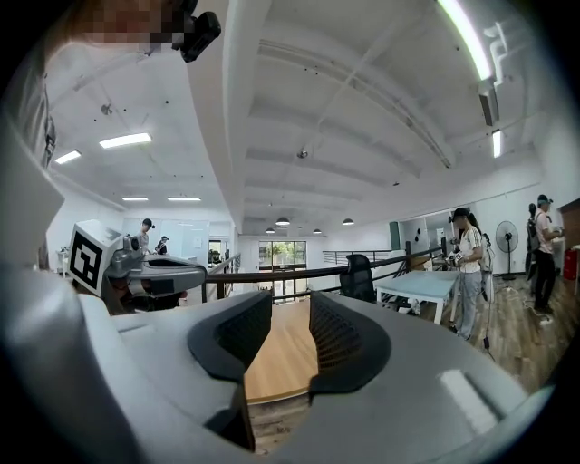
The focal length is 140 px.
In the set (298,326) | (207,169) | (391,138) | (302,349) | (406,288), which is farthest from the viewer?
(207,169)

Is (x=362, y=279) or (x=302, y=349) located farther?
(x=362, y=279)

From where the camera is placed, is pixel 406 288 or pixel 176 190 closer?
pixel 406 288

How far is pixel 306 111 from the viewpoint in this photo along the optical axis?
2.158m

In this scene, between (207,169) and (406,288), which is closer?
(406,288)

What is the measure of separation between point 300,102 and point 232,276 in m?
2.897

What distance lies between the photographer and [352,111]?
201.0 cm

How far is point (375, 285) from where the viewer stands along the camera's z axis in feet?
4.859

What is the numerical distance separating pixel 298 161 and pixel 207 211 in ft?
13.578

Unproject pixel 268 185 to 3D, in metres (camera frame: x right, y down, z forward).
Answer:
(-0.783, -1.645, 5.047)

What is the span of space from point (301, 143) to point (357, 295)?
340.7cm

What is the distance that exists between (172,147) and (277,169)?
10.364ft

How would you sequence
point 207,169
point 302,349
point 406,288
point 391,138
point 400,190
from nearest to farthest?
point 302,349, point 406,288, point 391,138, point 207,169, point 400,190

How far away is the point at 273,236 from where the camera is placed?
7.672 m

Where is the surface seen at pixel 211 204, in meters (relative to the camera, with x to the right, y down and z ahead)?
(-3.253, -1.017, 5.264)

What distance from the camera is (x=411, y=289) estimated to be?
1084 mm

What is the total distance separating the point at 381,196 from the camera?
560.7 centimetres

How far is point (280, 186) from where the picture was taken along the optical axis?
5169 millimetres

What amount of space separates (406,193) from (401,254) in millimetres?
2469

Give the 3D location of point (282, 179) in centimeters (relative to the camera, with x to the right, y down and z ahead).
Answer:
(-26.1, -180.3, 490.7)

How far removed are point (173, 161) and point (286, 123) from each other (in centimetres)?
359.6

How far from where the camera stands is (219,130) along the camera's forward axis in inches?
37.37

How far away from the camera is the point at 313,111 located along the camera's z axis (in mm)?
2128
